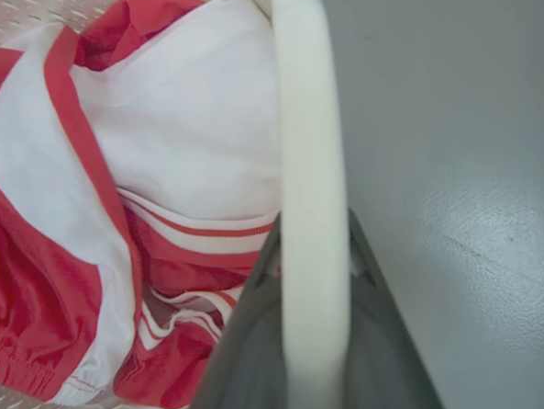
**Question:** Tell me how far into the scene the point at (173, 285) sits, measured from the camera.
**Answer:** about 18.4 cm

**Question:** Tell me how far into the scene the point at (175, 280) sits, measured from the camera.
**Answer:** about 18.3 cm

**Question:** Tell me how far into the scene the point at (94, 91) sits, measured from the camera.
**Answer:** about 17.5 cm

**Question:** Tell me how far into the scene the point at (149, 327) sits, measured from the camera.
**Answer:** about 18.3 cm

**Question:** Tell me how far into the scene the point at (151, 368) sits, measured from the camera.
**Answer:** about 18.8 cm

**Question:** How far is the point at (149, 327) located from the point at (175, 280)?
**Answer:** about 2.1 cm

